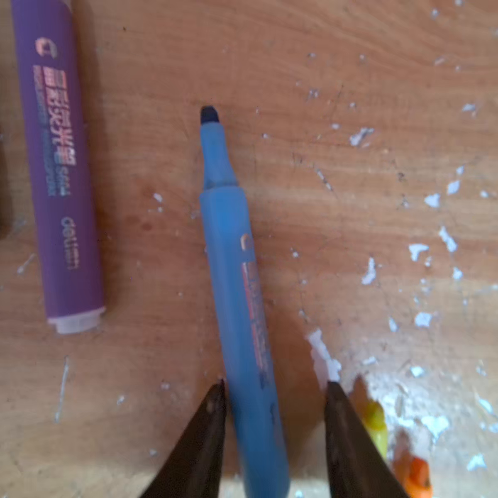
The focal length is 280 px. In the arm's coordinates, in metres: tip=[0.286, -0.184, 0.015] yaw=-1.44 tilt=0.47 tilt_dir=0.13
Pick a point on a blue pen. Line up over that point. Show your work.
Blue pen: at (222, 199)
Spot straight below the gripper: (267, 401)
Offset right in the image: about -0.014 m
Offset up in the image: about 0.061 m
Image right, in the arm's axes = (cos(yaw), sin(yaw)) = (cos(-1.44), sin(-1.44)) = (0.130, -0.991)
Image up, in the arm's axes = (-sin(yaw), cos(yaw)) = (0.991, 0.130)
Move = offset right * image right + offset up * image up = -0.014 * (0.130, -0.991) + 0.061 * (0.991, 0.130) = (0.059, 0.022) m
Goal = tip + move = (0.286, -0.184) + (0.059, 0.022) = (0.345, -0.162) m
Length of the move = sqrt(0.059^2 + 0.022^2) = 0.063 m
Already lined up (within 0.02 m)? 0.063 >= 0.02, so no
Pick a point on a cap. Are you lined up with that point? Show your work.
Cap: at (73, 324)
Spot straight below the gripper: (267, 401)
Offset right in the image: about -0.060 m
Offset up in the image: about 0.026 m
Image right, in the arm's axes = (cos(yaw), sin(yaw)) = (cos(-1.44), sin(-1.44)) = (0.130, -0.991)
Image up, in the arm's axes = (-sin(yaw), cos(yaw)) = (0.991, 0.130)
Move = offset right * image right + offset up * image up = -0.060 * (0.130, -0.991) + 0.026 * (0.991, 0.130) = (0.018, 0.063) m
Goal = tip + move = (0.286, -0.184) + (0.018, 0.063) = (0.304, -0.121) m
Length of the move = sqrt(0.018^2 + 0.063^2) = 0.066 m
Lined up (within 0.02 m)? 0.066 >= 0.02, so no
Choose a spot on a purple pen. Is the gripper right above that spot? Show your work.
Purple pen: at (42, 18)
Spot straight below the gripper: (267, 401)
Offset right in the image: about -0.071 m
Offset up in the image: about 0.115 m
Image right, in the arm's axes = (cos(yaw), sin(yaw)) = (cos(-1.44), sin(-1.44)) = (0.130, -0.991)
Image up, in the arm's axes = (-sin(yaw), cos(yaw)) = (0.991, 0.130)
Move = offset right * image right + offset up * image up = -0.071 * (0.130, -0.991) + 0.115 * (0.991, 0.130) = (0.105, 0.085) m
Goal = tip + move = (0.286, -0.184) + (0.105, 0.085) = (0.391, -0.099) m
Length of the move = sqrt(0.105^2 + 0.085^2) = 0.135 m
Lined up (within 0.02 m)? 0.135 >= 0.02, so no
